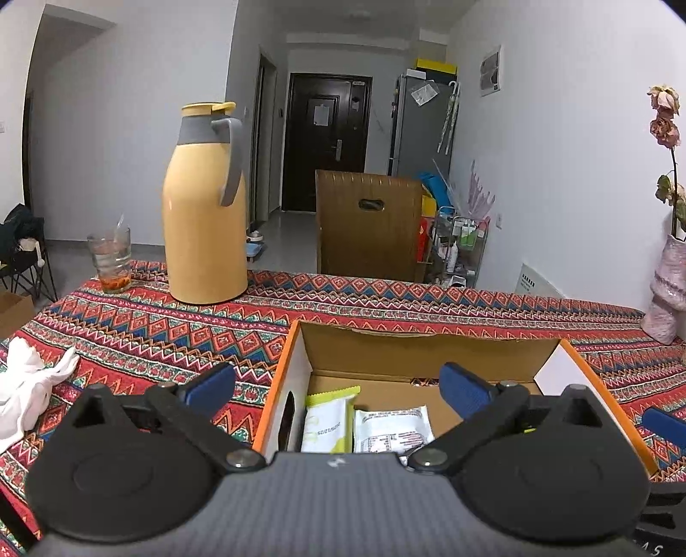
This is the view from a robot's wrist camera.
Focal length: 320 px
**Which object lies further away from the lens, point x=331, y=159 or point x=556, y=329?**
point x=331, y=159

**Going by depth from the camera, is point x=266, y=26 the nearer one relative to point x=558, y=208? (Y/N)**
N

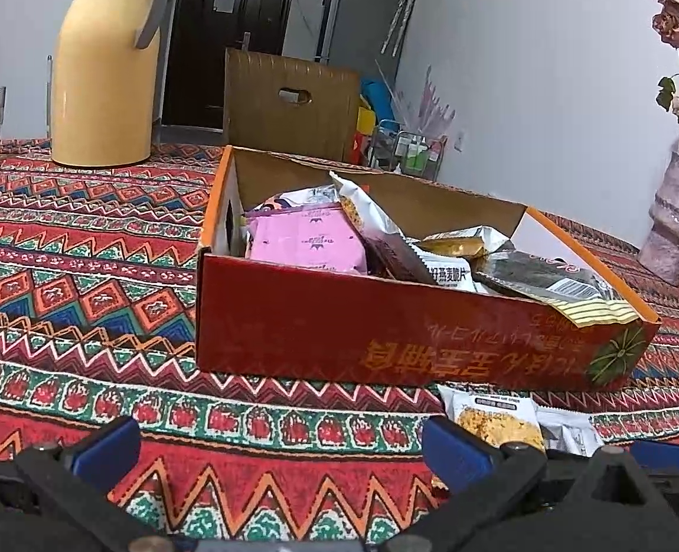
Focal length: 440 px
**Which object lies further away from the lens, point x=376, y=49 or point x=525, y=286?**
point x=376, y=49

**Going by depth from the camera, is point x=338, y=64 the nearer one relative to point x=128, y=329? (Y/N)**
N

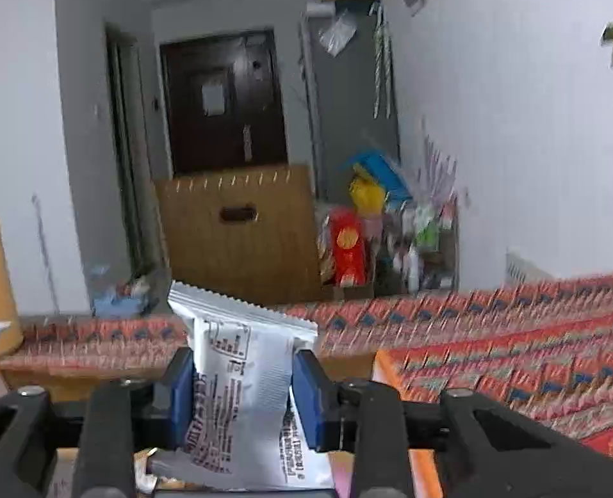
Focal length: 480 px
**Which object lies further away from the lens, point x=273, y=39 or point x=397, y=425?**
point x=273, y=39

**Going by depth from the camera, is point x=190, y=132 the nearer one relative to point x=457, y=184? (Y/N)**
N

